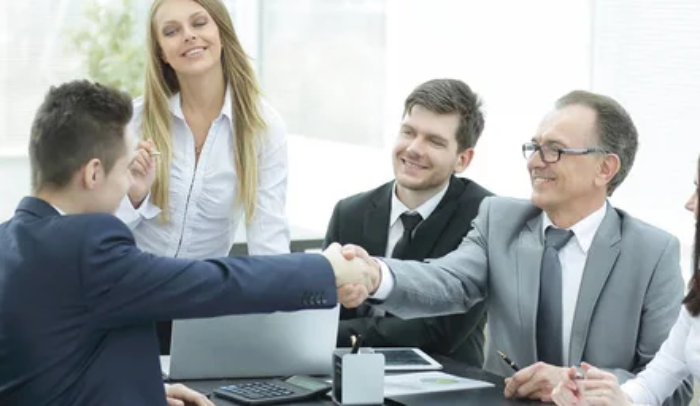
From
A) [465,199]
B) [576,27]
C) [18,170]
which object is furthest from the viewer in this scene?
[18,170]

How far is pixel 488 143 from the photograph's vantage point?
234 inches

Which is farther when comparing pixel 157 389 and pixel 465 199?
pixel 465 199

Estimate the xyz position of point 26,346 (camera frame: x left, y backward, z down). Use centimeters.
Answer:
(60, -252, 27)

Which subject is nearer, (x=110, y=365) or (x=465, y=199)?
(x=110, y=365)

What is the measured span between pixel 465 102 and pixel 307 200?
12.9 feet

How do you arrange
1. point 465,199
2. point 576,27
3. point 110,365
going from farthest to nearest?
point 576,27
point 465,199
point 110,365

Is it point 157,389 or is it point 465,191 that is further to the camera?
point 465,191

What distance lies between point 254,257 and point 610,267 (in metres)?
1.03

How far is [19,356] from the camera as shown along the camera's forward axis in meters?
2.52

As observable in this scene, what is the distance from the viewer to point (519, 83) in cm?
573

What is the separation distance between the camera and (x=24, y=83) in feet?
23.7

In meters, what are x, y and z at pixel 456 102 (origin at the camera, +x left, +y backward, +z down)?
(-0.31, -3.99, -0.29)

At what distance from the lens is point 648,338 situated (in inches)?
131

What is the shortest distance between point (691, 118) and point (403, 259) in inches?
57.7

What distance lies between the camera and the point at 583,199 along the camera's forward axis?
343 centimetres

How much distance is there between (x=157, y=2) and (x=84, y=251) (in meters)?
1.61

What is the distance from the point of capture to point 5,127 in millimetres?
7186

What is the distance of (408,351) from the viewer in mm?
3509

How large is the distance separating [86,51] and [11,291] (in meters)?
4.98

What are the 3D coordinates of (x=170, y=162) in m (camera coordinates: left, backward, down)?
(0.51, -3.88, -0.12)

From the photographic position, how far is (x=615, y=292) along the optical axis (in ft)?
10.9

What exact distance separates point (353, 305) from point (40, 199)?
886 millimetres
